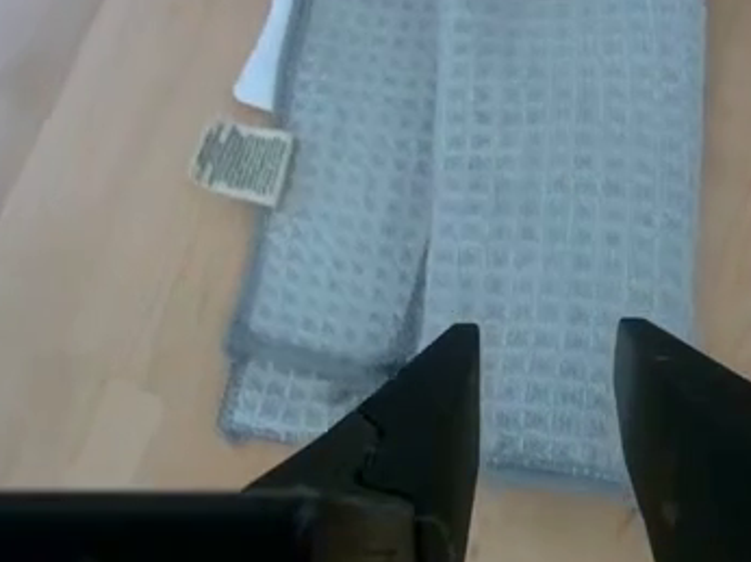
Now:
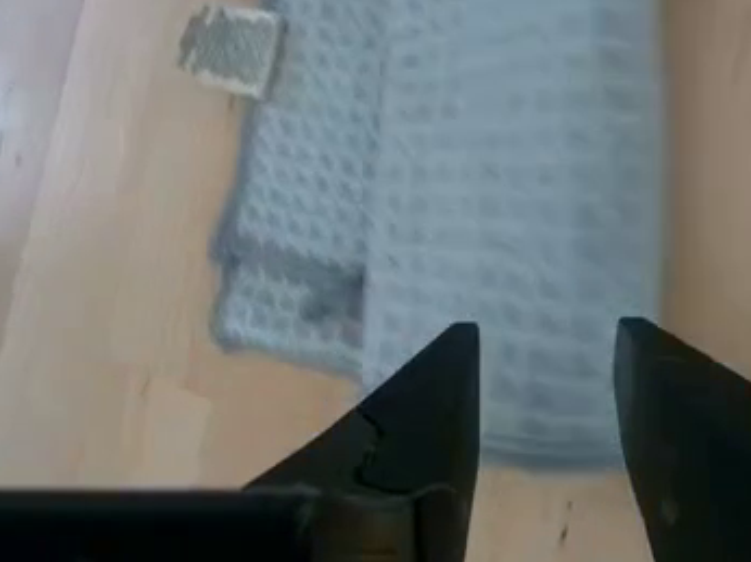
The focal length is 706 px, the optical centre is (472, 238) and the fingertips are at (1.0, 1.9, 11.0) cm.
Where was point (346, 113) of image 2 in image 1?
[357, 222]
